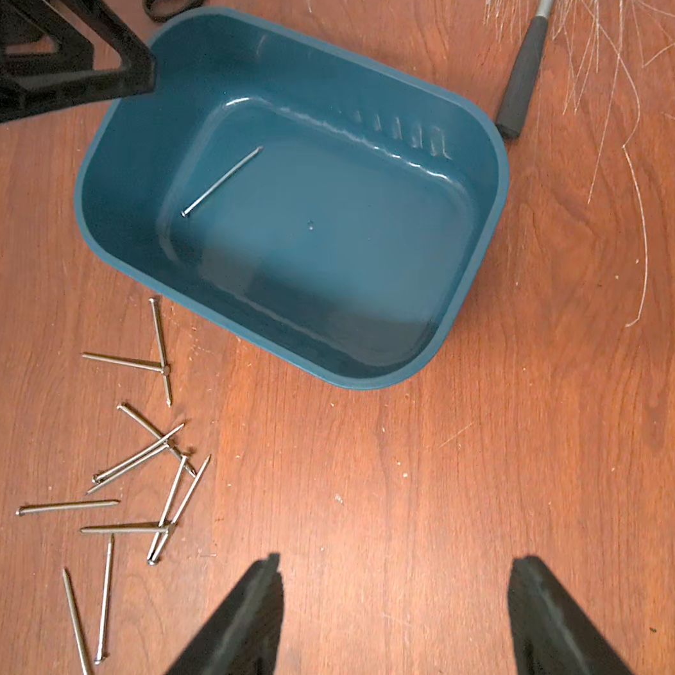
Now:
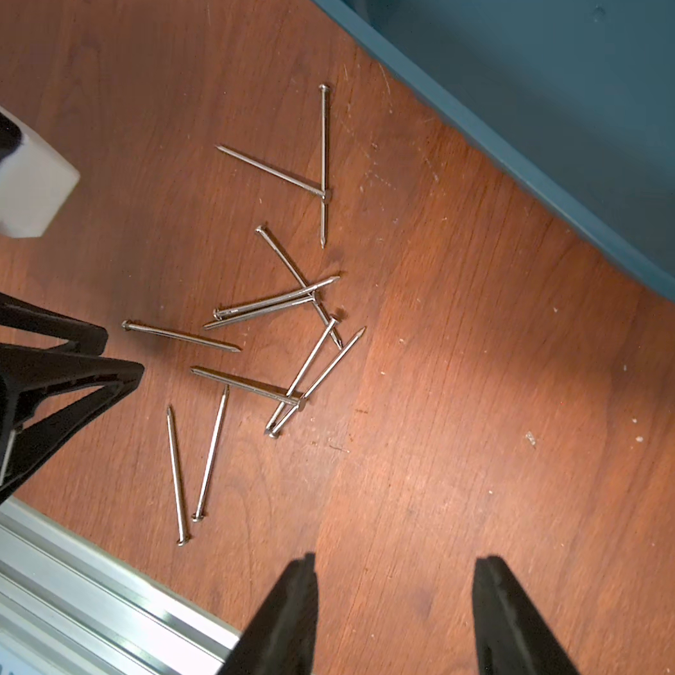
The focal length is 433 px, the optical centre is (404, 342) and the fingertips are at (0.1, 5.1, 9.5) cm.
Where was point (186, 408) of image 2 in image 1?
[79, 565]
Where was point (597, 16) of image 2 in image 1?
[311, 225]
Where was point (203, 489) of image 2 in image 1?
[101, 632]
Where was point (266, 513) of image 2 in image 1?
[159, 633]
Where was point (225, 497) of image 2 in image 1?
[122, 632]
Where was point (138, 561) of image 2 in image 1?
out of view
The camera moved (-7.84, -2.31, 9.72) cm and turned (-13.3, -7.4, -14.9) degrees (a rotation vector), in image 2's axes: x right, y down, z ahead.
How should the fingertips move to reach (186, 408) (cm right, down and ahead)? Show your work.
Match in image 1: (79, 565)
Lens distortion: small, but non-square pixels can throw off triangulation
Estimated depth ≈ 24.3 cm
Right of the camera ≈ -12.2 cm
Down from the camera ≈ 3.4 cm
Offset = (right, down, depth) − fingertips = (-12.2, 3.4, 24.3) − (0.1, 5.1, 9.5) = (-12.3, -1.7, 14.8) cm
Would the fingertips close on that exact spot? no
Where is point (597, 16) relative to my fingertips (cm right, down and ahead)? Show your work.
Match in image 1: (311, 225)
Lens distortion: small
Without the rotation = (311, 225) rotated by (13.3, 7.4, 14.9) degrees = (411, 96)
Shift in x = 411 − 597 = -186 px
Pixels from centre = 411 − 404 = 7 px
Depth = (focal length × move right − pixels from centre × move ahead) / shift = (433 × (-7.84) − 7 × 9.72) / (-186) = (-3394.72 − 68.04) / (-186) = -3462.76 / (-186) = 18.6 cm
Right of the camera ≈ 8.4 cm
Down from the camera ≈ -13.1 cm
Offset = (right, down, depth) − fingertips = (8.4, -13.1, 18.6) − (0.1, 5.1, 9.5) = (8.3, -18.2, 9.1) cm
Would the fingertips close on that exact spot? no
